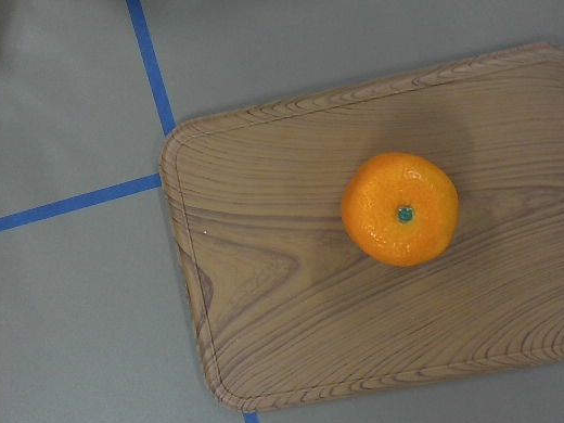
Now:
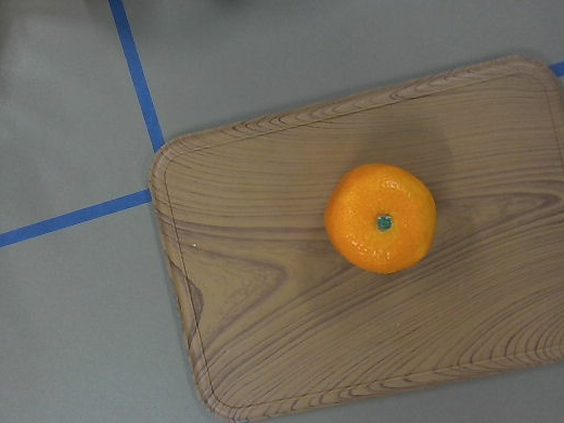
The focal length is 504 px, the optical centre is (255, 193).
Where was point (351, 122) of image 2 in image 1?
[371, 108]
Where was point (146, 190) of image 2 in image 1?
[156, 174]
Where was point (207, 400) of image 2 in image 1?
[215, 390]
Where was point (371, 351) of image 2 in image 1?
[384, 344]
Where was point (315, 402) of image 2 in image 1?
[325, 394]
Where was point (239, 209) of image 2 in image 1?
[251, 197]
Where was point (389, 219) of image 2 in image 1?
[411, 211]
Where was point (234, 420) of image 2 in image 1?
[242, 410]
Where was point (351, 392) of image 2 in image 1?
[363, 384]
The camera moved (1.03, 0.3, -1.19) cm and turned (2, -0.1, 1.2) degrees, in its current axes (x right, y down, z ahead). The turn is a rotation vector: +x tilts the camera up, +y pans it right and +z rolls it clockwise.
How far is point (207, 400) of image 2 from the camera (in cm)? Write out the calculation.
In image 1: (215, 390)
Lens distortion: small
Corrected for the turn = (215, 390) rotated by (-2, 0.1, -1.2) degrees = (220, 411)
Parallax in x = 220 - 207 = 13 px
Pixels from centre = 220 - 255 = -35 px
Depth = (focal length * move right - pixels from centre * move ahead) / parallax = (504 * 1.03 - (-35) * (-1.19)) / 13 = (519.12 - 41.65) / 13 = 477.47 / 13 = 36.7 cm
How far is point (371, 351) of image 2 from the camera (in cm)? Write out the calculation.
In image 1: (384, 344)
Lens distortion: small
Corrected for the turn = (384, 344) rotated by (-2, 0.1, -1.2) degrees = (390, 361)
Parallax in x = 390 - 371 = 19 px
Pixels from centre = 390 - 255 = 135 px
Depth = (focal length * move right - pixels from centre * move ahead) / parallax = (504 * 1.03 - 135 * (-1.19)) / 19 = (519.12 - (-160.65)) / 19 = 679.77 / 19 = 35.8 cm
